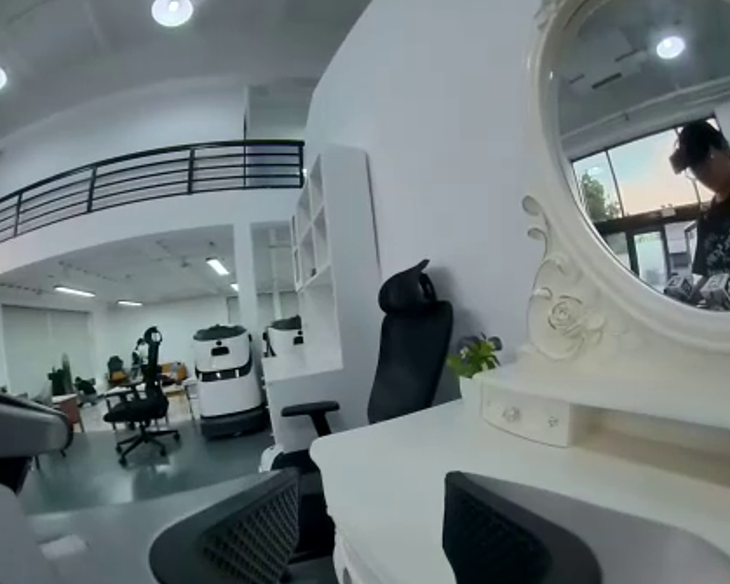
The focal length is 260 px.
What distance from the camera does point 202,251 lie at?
3.811 m

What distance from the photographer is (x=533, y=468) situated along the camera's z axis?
25.2cm

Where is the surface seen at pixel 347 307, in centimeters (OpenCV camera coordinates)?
(-8.1, 7.1, 122.8)

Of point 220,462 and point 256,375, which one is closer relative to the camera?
point 220,462

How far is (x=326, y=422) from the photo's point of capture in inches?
40.11

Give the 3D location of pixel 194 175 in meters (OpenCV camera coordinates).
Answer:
(-2.230, -1.621, 3.151)

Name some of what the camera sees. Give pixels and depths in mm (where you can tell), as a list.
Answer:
- mirror [692, 131]
- worktop [405, 490]: 260 mm
- little drawers [530, 415]: 321 mm

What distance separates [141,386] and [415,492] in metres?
3.045

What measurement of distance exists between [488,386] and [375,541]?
0.305 m

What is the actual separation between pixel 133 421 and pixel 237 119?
13.361 ft

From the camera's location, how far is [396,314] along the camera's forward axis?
3.275ft

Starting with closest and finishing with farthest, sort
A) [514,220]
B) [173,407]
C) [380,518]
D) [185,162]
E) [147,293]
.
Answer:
[380,518] < [514,220] < [173,407] < [185,162] < [147,293]

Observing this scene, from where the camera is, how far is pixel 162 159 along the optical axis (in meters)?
3.040

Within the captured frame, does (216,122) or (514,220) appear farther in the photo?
(216,122)

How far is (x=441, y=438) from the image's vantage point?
38.5 cm

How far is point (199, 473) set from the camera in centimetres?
142.2

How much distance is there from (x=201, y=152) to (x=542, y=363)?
171.14 inches

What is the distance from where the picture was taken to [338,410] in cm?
111.7
